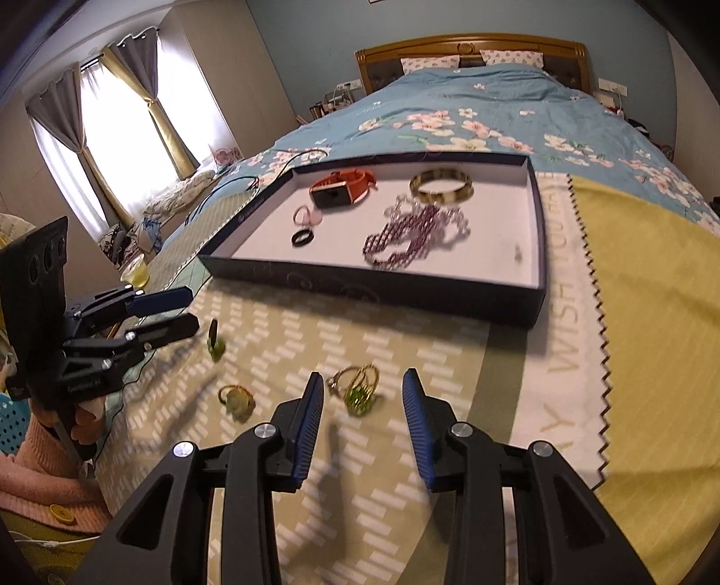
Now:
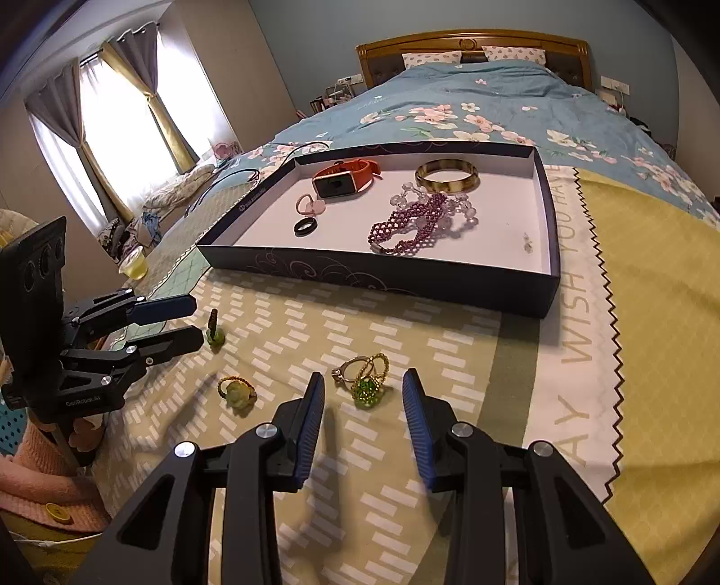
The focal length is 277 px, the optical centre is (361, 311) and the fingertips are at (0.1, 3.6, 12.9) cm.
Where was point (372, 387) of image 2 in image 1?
[363, 396]
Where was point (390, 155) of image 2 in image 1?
[385, 165]
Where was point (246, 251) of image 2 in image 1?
[245, 263]
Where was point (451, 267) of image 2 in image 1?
[441, 280]
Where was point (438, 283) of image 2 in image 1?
[428, 295]
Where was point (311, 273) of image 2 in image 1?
[307, 284]
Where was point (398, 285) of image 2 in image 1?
[391, 297]
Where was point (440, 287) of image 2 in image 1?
[430, 299]
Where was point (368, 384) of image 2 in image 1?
[360, 393]
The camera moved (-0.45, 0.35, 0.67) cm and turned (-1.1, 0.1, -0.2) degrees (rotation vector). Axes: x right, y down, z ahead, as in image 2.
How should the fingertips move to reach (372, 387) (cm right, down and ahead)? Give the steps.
In image 1: (363, 396)
Lens distortion: small
Without the rotation = (363, 396) rotated by (1.1, -0.1, 0.2) degrees = (362, 390)
Disparity in x = 362 − 372 = -10 px
Pixels from centre = 362 − 361 = 1 px
Depth = (focal length × move right − pixels from centre × move ahead) / disparity = (277 × (-0.45) − 1 × 0.67) / (-10) = (-124.65 − 0.67) / (-10) = -125.32 / (-10) = 12.5 cm
Right of the camera = (x − centre x) × depth / focal length = (372 − 361) × 12.5 / 277 = 0.5 cm
Down from the camera = (y − centre y) × depth / focal length = (387 − 311) × 12.5 / 277 = 3.4 cm
From the fingertips = (right, down, depth) − fingertips = (0.5, 3.4, 12.5) − (0.1, 3.6, 12.9) = (0.4, -0.2, -0.4) cm
Between the fingers? yes
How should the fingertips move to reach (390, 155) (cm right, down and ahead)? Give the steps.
In image 1: (385, 165)
Lens distortion: too large to triangulate
Estimated depth ≈ 27.4 cm
Right of the camera ≈ 3.2 cm
Down from the camera ≈ -17.5 cm
From the fingertips = (right, down, depth) − fingertips = (3.2, -17.5, 27.4) − (0.1, 3.6, 12.9) = (3.1, -21.1, 14.5) cm
Between the fingers? no
